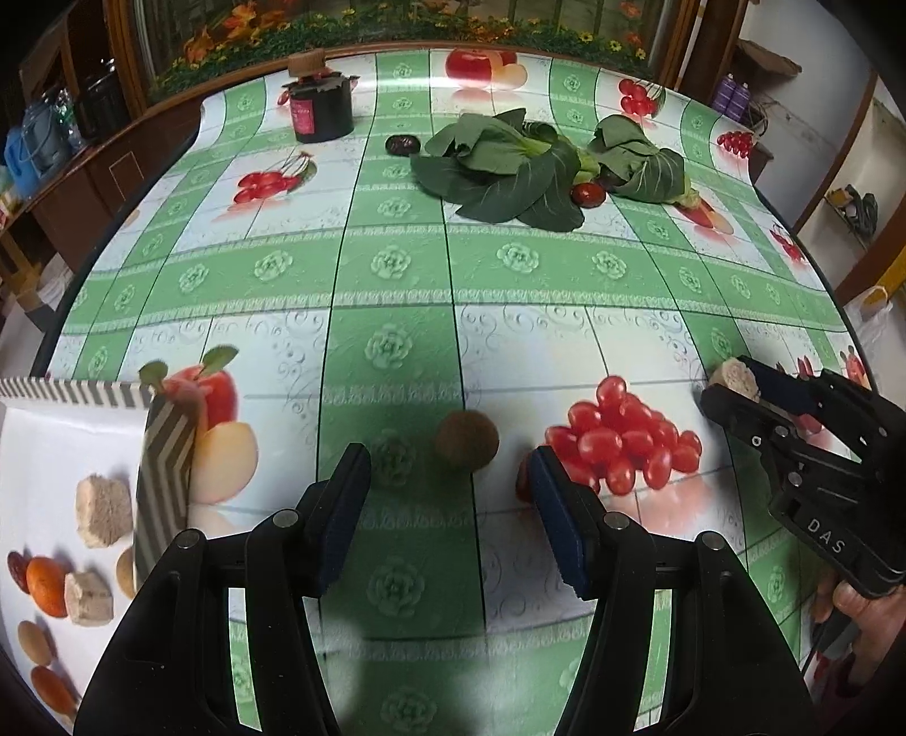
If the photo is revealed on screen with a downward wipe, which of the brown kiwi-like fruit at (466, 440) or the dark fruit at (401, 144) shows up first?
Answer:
the dark fruit
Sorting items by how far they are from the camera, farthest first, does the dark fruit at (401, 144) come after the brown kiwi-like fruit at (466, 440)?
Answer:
no
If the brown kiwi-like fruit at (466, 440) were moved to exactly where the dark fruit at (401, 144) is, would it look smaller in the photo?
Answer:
yes
